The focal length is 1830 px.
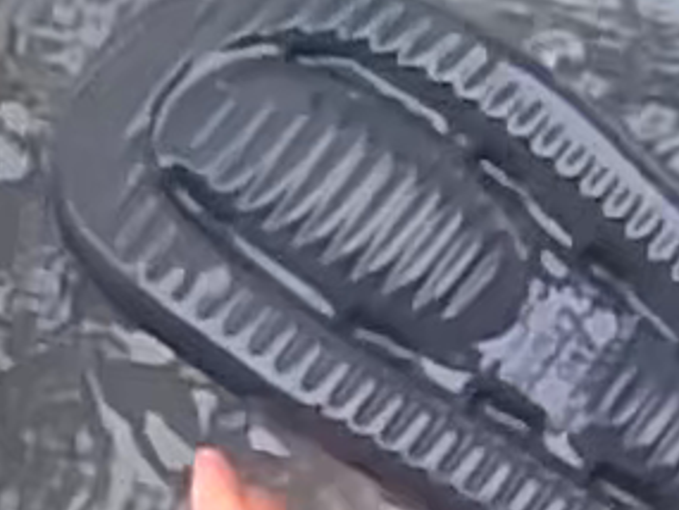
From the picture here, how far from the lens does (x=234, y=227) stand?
1.536ft

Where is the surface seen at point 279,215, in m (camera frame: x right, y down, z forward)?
(-0.015, -0.010, 0.469)

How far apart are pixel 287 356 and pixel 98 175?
0.224 feet

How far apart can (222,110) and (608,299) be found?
0.111m

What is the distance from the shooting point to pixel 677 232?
47.2 cm

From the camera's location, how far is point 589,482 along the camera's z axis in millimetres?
462

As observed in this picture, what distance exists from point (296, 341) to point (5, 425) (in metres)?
0.119

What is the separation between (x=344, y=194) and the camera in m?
0.470

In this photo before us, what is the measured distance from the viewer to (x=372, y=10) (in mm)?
480

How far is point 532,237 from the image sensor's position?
473mm

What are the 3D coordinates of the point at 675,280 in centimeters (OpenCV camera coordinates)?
(8.7, 0.6, 47.0)

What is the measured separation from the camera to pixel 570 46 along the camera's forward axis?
49.6 centimetres

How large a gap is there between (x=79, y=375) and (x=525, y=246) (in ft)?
0.469

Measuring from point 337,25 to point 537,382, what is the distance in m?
0.107

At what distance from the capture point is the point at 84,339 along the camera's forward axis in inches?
21.10

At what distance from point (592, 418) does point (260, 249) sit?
9.5 centimetres

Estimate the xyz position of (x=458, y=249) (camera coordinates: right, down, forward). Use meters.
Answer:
(0.031, -0.002, 0.469)

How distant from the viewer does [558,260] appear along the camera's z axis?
1.551ft
